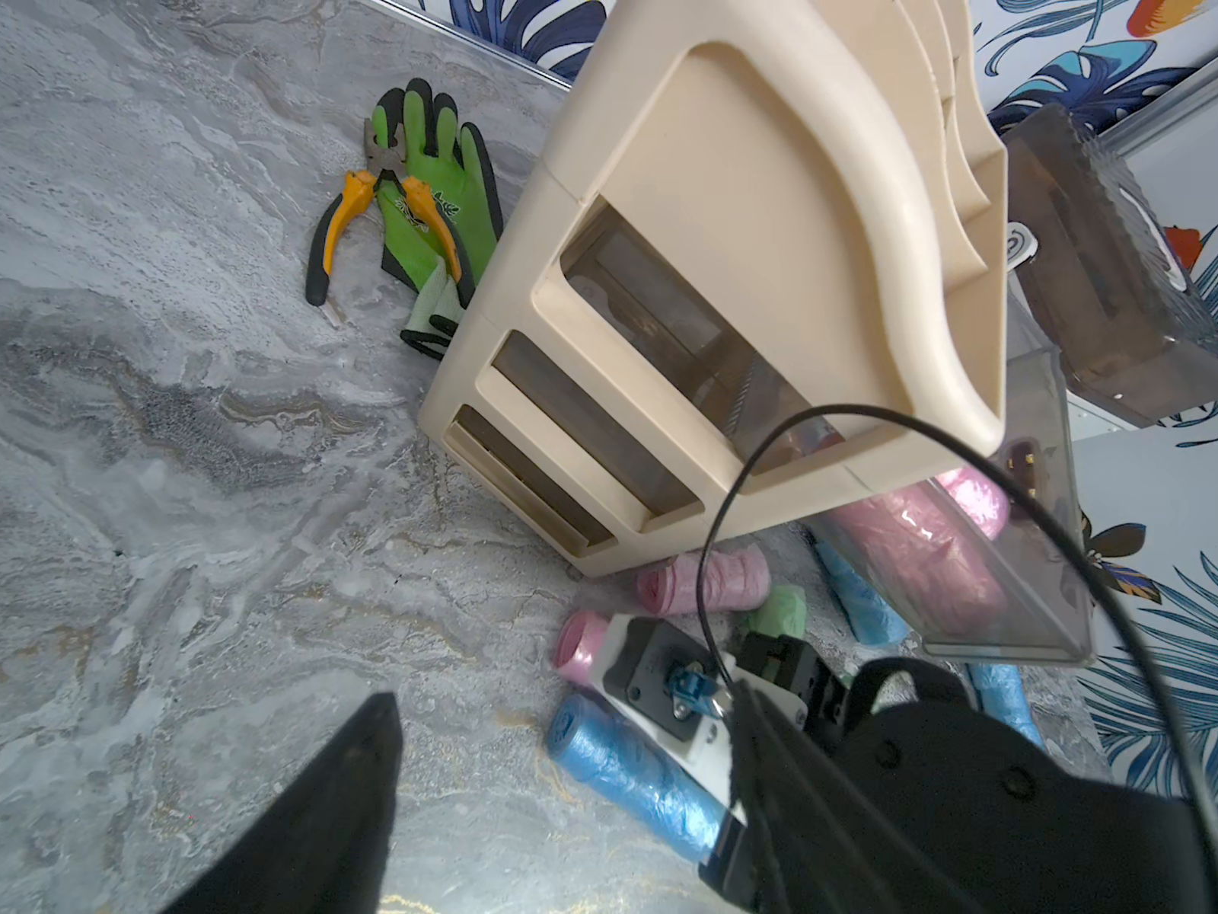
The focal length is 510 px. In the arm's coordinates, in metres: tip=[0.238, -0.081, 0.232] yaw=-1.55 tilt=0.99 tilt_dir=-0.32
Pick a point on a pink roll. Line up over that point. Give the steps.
Pink roll: pixel (584, 633)
Spot straight below the gripper: (383, 701)
Error right in the picture ≈ 0.111 m
Error up in the picture ≈ 0.034 m
Picture right, in the arm's axes = (cos(yaw), sin(yaw)) = (cos(-1.55), sin(-1.55)) = (0.021, -1.000)
Picture up, in the arm's axes = (-sin(yaw), cos(yaw)) = (1.000, 0.021)
Move = error right × picture right + error up × picture up = 0.111 × (0.021, -1.000) + 0.034 × (1.000, 0.021) = (0.036, -0.110) m
Goal = tip + move = (0.238, -0.081) + (0.036, -0.110) = (0.274, -0.191) m
Length of the move = √(0.036² + (-0.110)²) = 0.116 m
Lined up already (within 0.02 m)? 0.116 ≥ 0.02, so no
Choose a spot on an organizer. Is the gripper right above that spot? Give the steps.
Organizer: pixel (746, 261)
Spot straight below the gripper: (383, 701)
Error right in the picture ≈ 0.051 m
Error up in the picture ≈ 0.112 m
Picture right, in the arm's axes = (cos(yaw), sin(yaw)) = (cos(-1.55), sin(-1.55)) = (0.021, -1.000)
Picture up, in the arm's axes = (-sin(yaw), cos(yaw)) = (1.000, 0.021)
Move = error right × picture right + error up × picture up = 0.051 × (0.021, -1.000) + 0.112 × (1.000, 0.021) = (0.113, -0.049) m
Goal = tip + move = (0.238, -0.081) + (0.113, -0.049) = (0.351, -0.130) m
Length of the move = √(0.113² + (-0.049)²) = 0.123 m
Lined up (within 0.02 m)? 0.123 ≥ 0.02, so no
